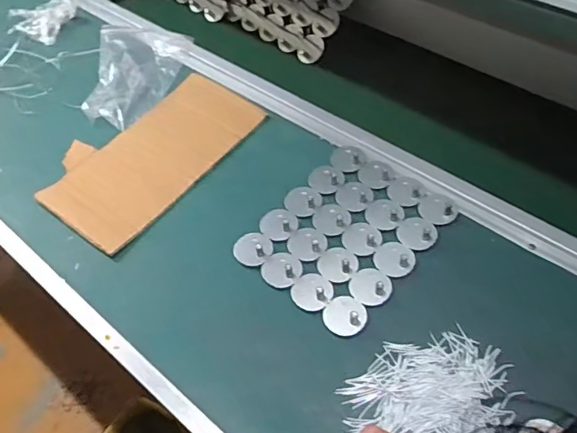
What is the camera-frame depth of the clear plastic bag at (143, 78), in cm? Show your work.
Opposite edges: (150, 28), (119, 130)
Real size across the line of sight: about 16.5 cm
Apparent size = sqrt((150 - 119)^2 + (130 - 28)^2) = 107 px
Focal length: about 530 px
Distance = focal length * real size / apparent size = 530 * 16.5 / 107 = 81.7 cm
